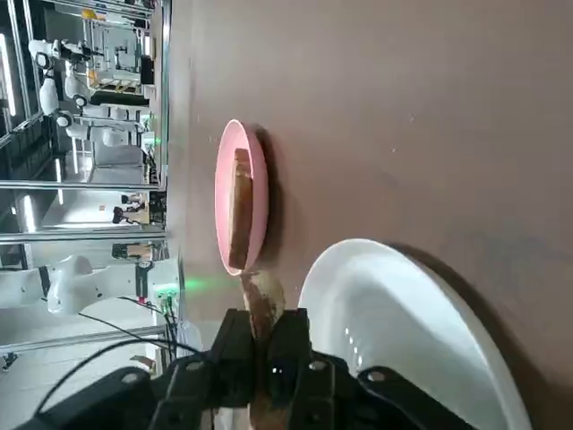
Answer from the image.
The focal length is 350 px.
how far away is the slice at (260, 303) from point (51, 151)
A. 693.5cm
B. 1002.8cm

A.

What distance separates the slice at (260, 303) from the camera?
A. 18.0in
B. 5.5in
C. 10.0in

B.

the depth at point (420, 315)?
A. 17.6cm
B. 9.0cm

A.

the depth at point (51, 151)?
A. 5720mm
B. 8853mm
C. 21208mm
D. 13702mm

A.

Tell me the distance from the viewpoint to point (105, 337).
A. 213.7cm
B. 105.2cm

A.

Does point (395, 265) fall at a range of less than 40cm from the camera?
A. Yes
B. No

A.

